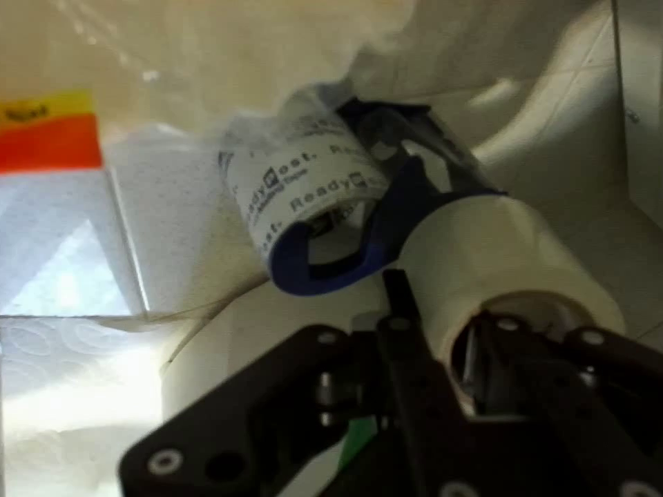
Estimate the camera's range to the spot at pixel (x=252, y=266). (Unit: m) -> It's 0.255 m away.
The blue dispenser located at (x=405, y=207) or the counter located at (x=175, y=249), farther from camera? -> The counter, by depth.
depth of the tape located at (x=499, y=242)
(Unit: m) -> About 0.144 m from the camera.
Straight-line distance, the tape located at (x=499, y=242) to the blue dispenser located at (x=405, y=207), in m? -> Approximately 0.033 m.
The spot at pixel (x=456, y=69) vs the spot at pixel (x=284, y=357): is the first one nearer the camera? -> No
